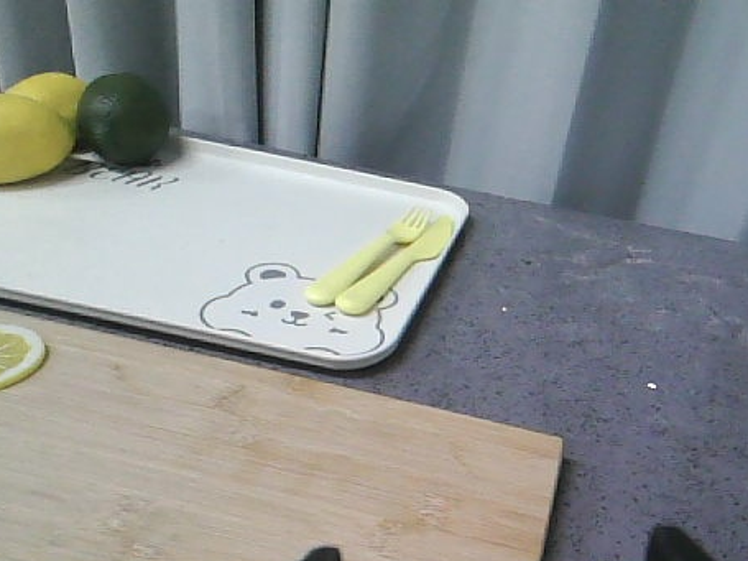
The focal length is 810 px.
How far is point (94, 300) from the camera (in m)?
0.492
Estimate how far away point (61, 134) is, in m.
0.606
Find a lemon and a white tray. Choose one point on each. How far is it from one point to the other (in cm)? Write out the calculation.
Lemon: pixel (18, 139), depth ≈ 57.8 cm
White tray: pixel (201, 245), depth ≈ 56.4 cm
Difference across the image ≈ 15.4 cm
Depth difference = 57.8 - 56.4 = 1.4 cm
Straight-line distance = √(difference across the image² + depth difference²) = √(15.4² + 1.4²) = 15.5 cm
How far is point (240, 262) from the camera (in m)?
0.554
